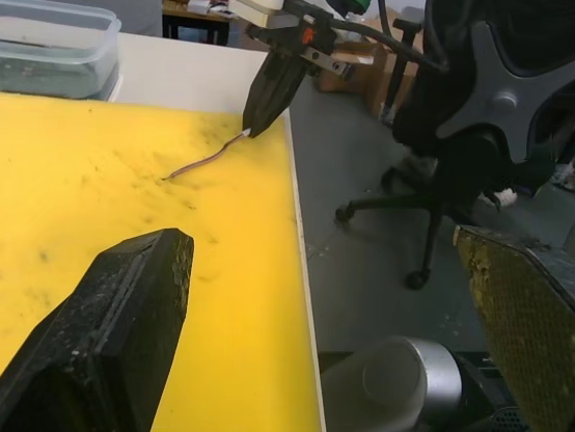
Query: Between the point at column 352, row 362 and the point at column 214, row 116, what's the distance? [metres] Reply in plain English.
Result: Taking depth into account, the point at column 352, row 362 and the point at column 214, row 116 are 0.272 metres apart.
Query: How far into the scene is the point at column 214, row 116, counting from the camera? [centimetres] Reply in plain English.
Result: In camera coordinates, the point at column 214, row 116 has a depth of 37.4 centimetres.
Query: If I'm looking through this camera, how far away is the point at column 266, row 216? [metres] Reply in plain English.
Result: In camera coordinates, the point at column 266, row 216 has a depth of 0.282 metres.
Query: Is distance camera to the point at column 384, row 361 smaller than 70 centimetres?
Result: Yep.
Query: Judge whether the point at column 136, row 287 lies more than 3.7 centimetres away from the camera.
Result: Yep.
